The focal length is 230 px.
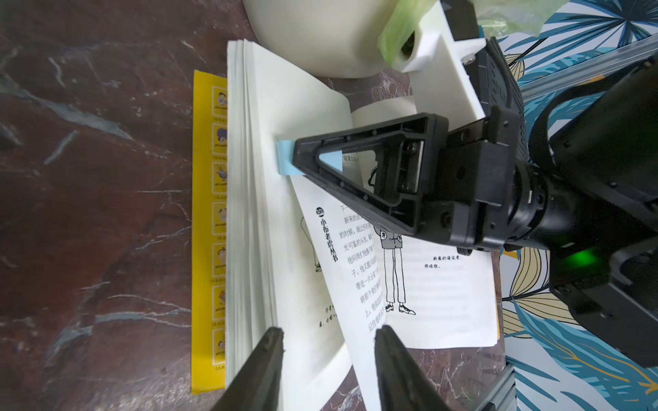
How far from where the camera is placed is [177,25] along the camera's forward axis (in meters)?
0.16

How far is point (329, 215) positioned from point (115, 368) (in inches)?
5.75

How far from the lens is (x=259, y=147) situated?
0.431ft

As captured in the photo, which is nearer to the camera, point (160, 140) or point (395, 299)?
point (160, 140)

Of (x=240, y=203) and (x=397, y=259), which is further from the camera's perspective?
(x=397, y=259)

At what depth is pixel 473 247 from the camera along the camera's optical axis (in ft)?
0.38

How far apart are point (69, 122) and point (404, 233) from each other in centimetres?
19.5

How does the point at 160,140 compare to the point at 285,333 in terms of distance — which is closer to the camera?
the point at 285,333

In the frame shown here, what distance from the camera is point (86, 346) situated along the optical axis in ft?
0.40

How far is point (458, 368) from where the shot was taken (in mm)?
416

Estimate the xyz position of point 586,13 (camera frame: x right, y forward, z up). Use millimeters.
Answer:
(542, 482, 375)

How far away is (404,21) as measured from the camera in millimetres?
149

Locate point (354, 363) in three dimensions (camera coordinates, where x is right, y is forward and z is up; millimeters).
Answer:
(16, 141, -91)

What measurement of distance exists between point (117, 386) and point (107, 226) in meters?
0.09

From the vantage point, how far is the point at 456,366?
41.2 cm

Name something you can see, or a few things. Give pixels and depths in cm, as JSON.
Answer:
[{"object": "sticky note", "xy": [285, 158], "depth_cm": 13.4}]

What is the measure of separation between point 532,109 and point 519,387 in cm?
74.3

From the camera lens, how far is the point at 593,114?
0.13 metres
